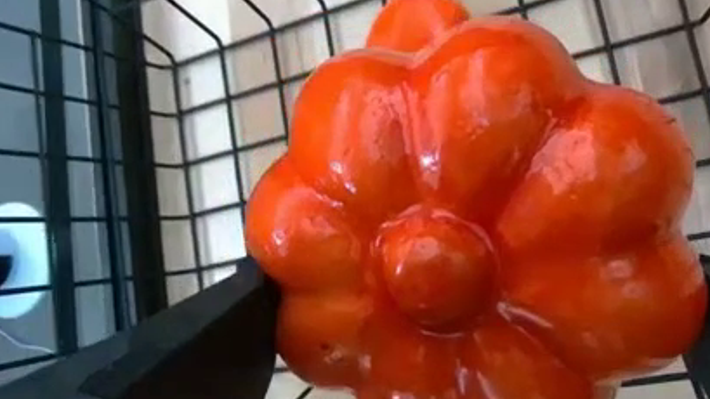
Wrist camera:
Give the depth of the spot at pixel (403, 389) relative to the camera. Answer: 9.1cm or so.
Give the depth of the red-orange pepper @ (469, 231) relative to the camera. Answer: 8.4cm or so.
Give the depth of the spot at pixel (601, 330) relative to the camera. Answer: 8.0cm or so.
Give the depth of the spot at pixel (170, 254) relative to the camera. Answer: 28.3cm or so.
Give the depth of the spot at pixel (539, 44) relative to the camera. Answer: 8.3cm or so.
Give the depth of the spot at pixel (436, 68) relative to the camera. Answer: 8.6cm or so.
